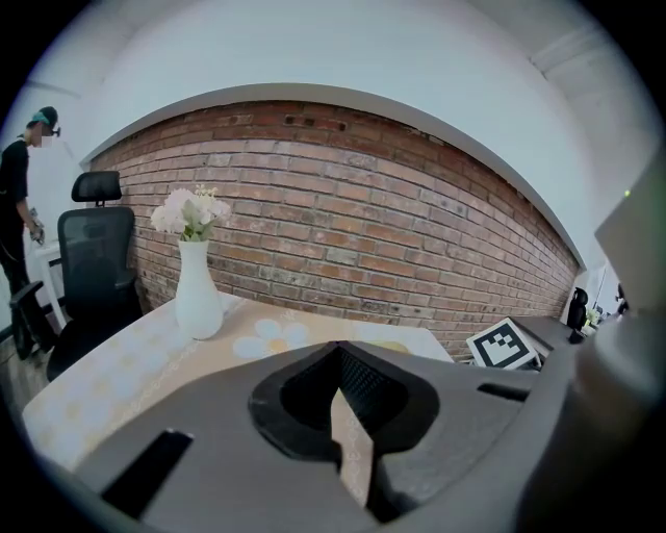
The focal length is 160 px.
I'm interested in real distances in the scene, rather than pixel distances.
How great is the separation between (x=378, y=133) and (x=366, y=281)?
56.9 centimetres

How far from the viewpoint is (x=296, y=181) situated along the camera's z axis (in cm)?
51.4

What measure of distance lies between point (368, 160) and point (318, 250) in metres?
0.38

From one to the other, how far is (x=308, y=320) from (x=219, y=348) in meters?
0.24

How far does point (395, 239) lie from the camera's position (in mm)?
570

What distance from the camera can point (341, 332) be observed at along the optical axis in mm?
409

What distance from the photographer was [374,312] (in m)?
0.64

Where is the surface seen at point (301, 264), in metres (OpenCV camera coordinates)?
(-0.125, -0.003, 0.588)

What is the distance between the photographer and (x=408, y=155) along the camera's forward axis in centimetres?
49.0

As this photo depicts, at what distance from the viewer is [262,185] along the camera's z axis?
51.5 centimetres

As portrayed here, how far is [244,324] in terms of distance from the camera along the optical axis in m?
0.35

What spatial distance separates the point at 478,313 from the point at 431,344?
566 mm

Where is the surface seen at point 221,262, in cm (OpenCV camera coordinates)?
(-47.9, -1.2, 58.3)

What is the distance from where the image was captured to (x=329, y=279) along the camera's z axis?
603 millimetres

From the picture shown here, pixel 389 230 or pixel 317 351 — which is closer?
pixel 317 351

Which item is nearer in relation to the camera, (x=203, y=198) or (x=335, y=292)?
(x=203, y=198)

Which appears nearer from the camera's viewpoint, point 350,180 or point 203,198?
point 203,198
